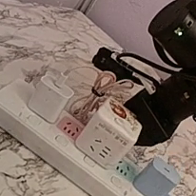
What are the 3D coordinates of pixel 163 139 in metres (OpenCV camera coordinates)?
(0.081, 0.049, 0.390)

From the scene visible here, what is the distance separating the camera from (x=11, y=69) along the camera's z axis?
1.662 feet

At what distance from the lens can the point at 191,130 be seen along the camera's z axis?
0.726 meters

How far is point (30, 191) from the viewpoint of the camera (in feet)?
1.091

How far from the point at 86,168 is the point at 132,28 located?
0.630m

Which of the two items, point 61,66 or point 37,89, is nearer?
point 37,89

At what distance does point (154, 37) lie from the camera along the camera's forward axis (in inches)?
13.91

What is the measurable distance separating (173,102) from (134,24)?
0.569m

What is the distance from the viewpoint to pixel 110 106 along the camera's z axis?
1.295 feet

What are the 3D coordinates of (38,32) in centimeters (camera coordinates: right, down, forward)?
(-12.4, -14.2, 67.7)

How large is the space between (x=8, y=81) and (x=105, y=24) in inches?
22.22

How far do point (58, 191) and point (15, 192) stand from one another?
55mm

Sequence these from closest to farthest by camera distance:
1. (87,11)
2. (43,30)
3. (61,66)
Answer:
1. (61,66)
2. (43,30)
3. (87,11)

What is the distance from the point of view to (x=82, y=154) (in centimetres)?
39.2

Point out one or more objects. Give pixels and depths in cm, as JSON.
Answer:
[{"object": "plug", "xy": [109, 133], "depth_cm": 37.8}, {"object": "strip", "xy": [19, 111], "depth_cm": 38.6}]

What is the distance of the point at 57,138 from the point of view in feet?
1.272

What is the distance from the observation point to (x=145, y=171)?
0.403 m

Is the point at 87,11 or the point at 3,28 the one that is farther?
the point at 87,11
